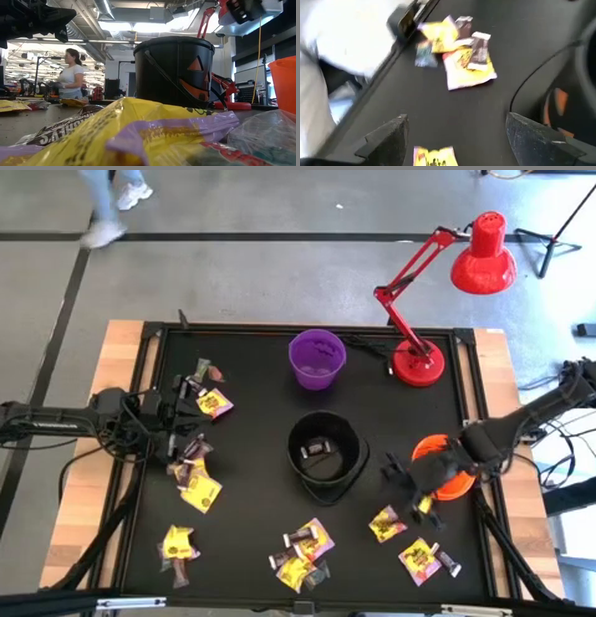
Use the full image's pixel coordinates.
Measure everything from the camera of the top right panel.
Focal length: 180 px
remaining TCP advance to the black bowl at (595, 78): 6.0in
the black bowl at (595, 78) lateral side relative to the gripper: right
